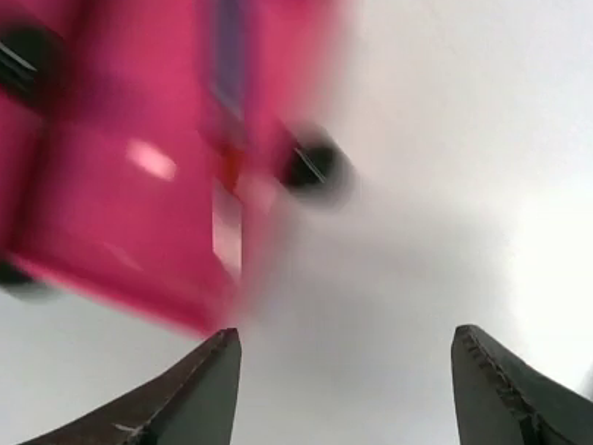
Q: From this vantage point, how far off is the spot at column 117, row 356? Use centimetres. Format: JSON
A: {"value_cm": 36}
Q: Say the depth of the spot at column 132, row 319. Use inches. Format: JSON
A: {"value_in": 14}
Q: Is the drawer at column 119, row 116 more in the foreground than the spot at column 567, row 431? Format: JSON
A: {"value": false}
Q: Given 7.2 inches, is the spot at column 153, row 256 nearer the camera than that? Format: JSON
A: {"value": false}
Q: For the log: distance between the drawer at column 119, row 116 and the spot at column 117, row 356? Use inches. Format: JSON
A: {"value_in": 6}
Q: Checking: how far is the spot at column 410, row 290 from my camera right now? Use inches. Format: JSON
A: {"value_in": 12}
